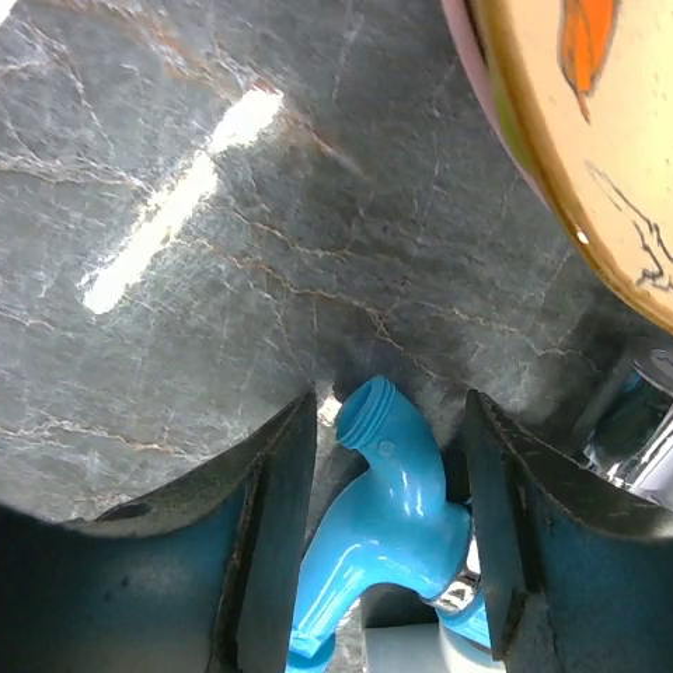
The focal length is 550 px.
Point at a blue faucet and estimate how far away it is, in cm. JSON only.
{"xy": [393, 529], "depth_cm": 14.5}
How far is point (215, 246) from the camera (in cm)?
12.9
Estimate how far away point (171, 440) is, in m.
0.150
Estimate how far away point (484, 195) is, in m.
0.132
